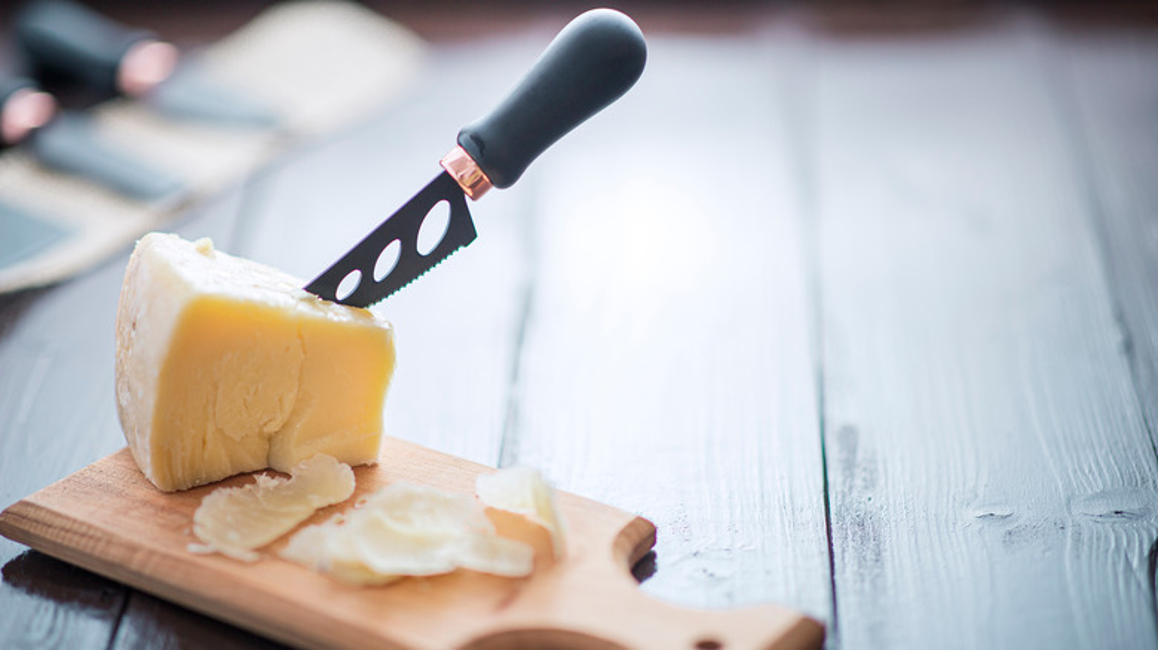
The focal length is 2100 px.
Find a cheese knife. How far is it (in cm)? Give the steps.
Position in the image: (496, 155)
Edge pixels: (333, 300), (633, 24)
Apparent span = sqrt((633 - 333)^2 + (300 - 24)^2) = 408 px
Real span: about 15.2 cm
Depth = focal length * real span / apparent span = 2100 * 15.2 / 408 = 78.2 cm
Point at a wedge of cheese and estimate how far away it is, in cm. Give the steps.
Position in the image: (241, 367)
Edge pixels: (116, 328), (380, 411)
Apparent span = sqrt((380 - 116)^2 + (411 - 328)^2) = 277 px
Real span: about 10.4 cm
Depth = focal length * real span / apparent span = 2100 * 10.4 / 277 = 78.8 cm
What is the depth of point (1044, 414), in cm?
89.1
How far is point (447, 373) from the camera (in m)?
0.935
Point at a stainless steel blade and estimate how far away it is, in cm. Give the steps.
Position in the image: (407, 251)
Edge pixels: (325, 299), (465, 199)
Apparent span = sqrt((465 - 325)^2 + (299 - 199)^2) = 172 px
Real span: about 6.6 cm
Depth = focal length * real span / apparent span = 2100 * 6.6 / 172 = 80.6 cm
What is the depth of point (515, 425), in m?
0.893
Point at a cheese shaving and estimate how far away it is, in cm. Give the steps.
Position in the image: (409, 537)
Edge pixels: (290, 540), (524, 543)
Apparent span = sqrt((524 - 290)^2 + (543 - 540)^2) = 234 px
Real span: about 8.4 cm
Depth = focal length * real span / apparent span = 2100 * 8.4 / 234 = 75.4 cm
